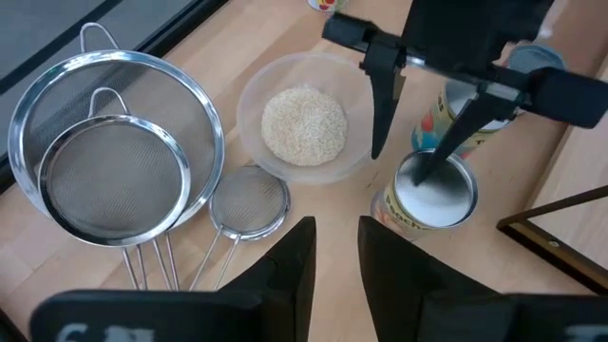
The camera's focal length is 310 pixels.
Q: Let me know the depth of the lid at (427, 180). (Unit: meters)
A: 0.244m from the camera.
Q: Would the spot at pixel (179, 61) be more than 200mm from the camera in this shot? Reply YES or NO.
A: YES
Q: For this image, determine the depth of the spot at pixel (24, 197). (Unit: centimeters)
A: It's 33.4cm away.
